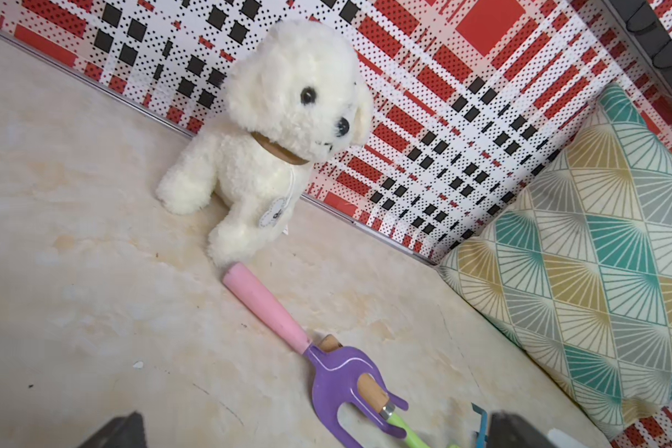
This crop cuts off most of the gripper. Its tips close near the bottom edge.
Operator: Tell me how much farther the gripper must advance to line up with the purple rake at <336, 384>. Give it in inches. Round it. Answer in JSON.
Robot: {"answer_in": 7}
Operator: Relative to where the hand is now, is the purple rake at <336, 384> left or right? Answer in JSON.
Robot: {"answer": "right"}
